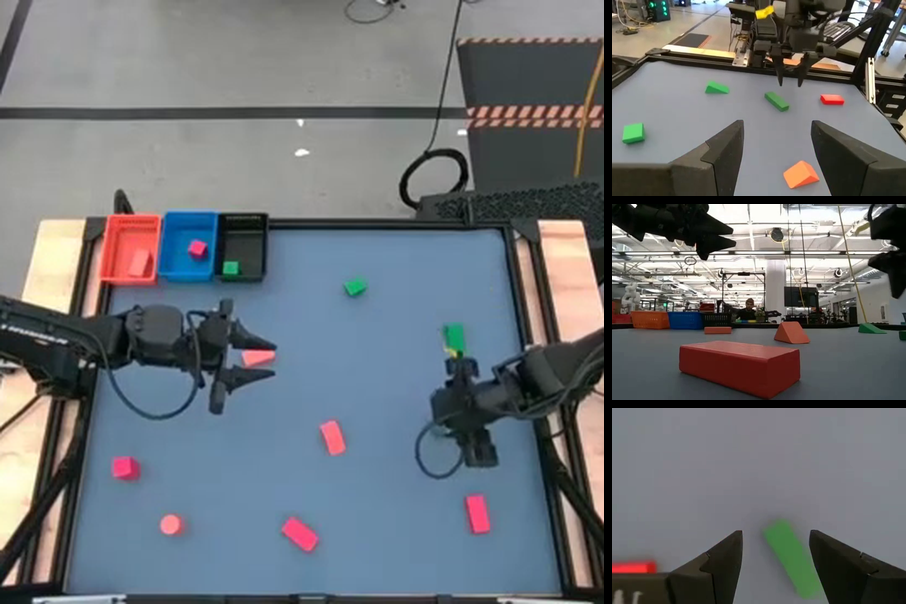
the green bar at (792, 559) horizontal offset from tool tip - 20 mm to the right.
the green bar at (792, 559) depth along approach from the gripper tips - 40 mm.
